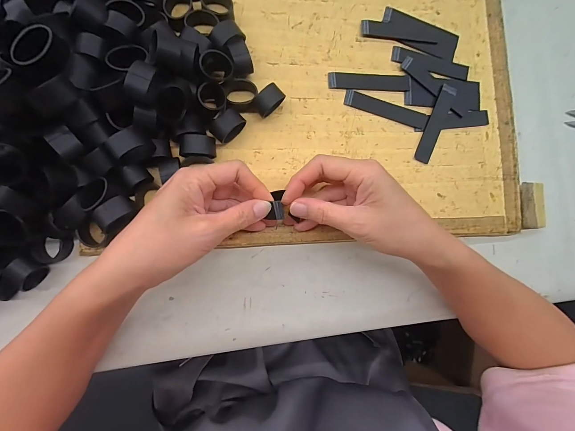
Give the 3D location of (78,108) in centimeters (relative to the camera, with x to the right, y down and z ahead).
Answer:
(-15.7, -8.0, 20.8)

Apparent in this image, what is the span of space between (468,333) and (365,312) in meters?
0.114

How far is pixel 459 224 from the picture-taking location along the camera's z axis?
12.08 inches

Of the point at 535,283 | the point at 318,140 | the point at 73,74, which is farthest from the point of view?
the point at 535,283

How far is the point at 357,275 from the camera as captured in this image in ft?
0.987

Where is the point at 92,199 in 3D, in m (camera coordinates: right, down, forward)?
(-0.155, -0.013, 0.221)

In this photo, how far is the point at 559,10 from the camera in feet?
1.180

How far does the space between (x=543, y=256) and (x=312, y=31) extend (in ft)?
1.262

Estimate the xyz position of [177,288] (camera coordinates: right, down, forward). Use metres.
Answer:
(-0.109, 0.073, 0.274)

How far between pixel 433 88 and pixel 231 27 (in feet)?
0.736

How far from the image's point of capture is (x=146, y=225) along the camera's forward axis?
0.617ft

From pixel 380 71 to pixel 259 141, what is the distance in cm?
15.7

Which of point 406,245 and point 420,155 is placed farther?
point 420,155

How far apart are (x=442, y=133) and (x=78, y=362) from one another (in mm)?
405

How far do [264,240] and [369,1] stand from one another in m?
0.290

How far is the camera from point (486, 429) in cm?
26.2

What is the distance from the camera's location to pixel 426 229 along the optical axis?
8.70 inches

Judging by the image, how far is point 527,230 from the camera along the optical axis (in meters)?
0.331

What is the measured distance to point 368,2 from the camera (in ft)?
1.013

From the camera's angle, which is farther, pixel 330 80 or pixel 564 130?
pixel 564 130

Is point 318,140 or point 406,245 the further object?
point 318,140

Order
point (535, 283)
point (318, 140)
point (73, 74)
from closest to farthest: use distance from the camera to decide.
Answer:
point (73, 74) < point (318, 140) < point (535, 283)

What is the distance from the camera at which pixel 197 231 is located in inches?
7.74
